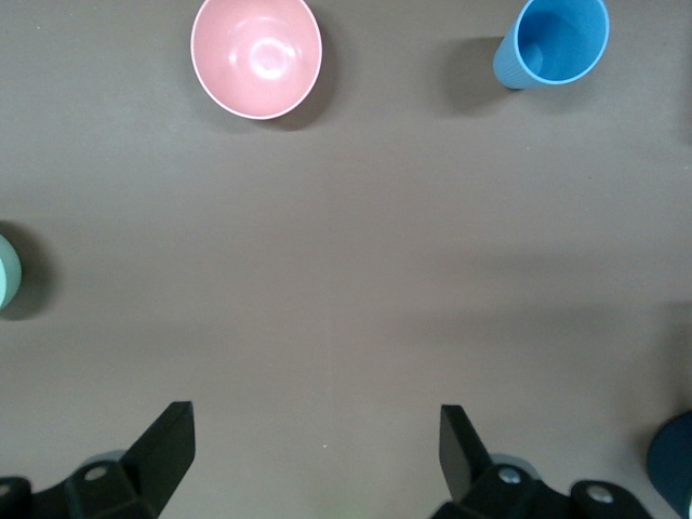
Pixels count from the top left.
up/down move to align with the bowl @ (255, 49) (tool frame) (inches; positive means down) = -10
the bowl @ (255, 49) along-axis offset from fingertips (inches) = 13
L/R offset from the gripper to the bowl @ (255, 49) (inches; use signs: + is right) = -4
